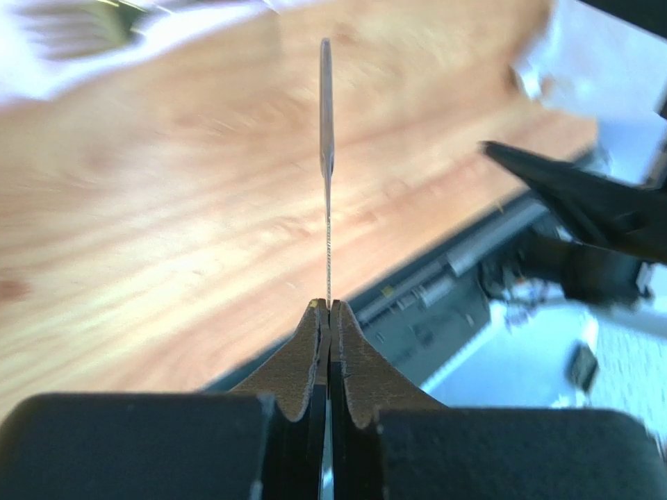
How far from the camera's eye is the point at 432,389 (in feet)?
1.68

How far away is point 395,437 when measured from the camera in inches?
1.25

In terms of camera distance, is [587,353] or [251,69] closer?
[251,69]

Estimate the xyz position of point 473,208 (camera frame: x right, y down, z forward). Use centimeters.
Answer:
(15.4, -4.5, 49.7)

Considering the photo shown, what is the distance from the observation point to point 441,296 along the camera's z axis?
0.49 metres

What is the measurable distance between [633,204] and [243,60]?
226 mm

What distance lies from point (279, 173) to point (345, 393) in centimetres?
25.4

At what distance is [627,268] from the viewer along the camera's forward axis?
1.539ft

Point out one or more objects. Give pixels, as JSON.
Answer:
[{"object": "knife", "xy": [326, 135]}]

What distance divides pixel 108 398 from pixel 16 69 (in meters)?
0.21

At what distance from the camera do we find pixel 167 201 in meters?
0.27

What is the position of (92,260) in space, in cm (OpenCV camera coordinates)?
(-13.1, 0.6, 24.4)

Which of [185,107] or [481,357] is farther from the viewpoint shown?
[481,357]

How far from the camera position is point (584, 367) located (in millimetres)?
872

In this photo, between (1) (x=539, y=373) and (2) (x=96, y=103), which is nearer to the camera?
(2) (x=96, y=103)

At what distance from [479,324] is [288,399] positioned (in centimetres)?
52.3

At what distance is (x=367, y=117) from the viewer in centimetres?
35.9

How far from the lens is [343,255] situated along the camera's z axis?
1.230 feet
